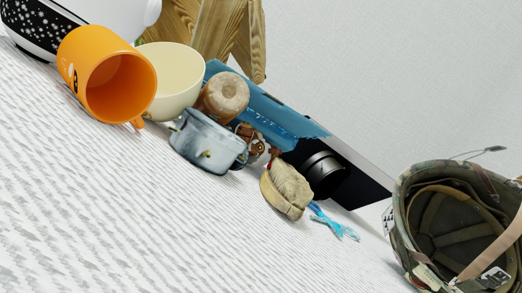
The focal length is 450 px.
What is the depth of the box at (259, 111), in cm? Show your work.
Opposite edges: (208, 60), (327, 137)
Real size across the view ~ 22.2 cm
Size in the image = sqrt((327 - 208)**2 + (137 - 60)**2) = 142 px
Distance = focal length * real size / size in the image = 450 * 22.2 / 142 = 70.4 cm
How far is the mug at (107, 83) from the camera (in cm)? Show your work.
Opposite edges: (61, 41), (147, 109)
Real size across the view ~ 11.8 cm
Size in the image = sqrt((147 - 61)**2 + (109 - 41)**2) = 110 px
Distance = focal length * real size / size in the image = 450 * 11.8 / 110 = 48.3 cm
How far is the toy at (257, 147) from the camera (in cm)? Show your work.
Opposite edges: (234, 128), (272, 161)
Real size across the view ~ 7.9 cm
Size in the image = sqrt((272 - 234)**2 + (161 - 128)**2) = 50 px
Distance = focal length * real size / size in the image = 450 * 7.9 / 50 = 71.1 cm
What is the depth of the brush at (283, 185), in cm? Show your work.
Opposite edges: (263, 171), (307, 205)
Real size across the view ~ 7.5 cm
Size in the image = sqrt((307 - 263)**2 + (205 - 171)**2) = 56 px
Distance = focal length * real size / size in the image = 450 * 7.5 / 56 = 60.3 cm
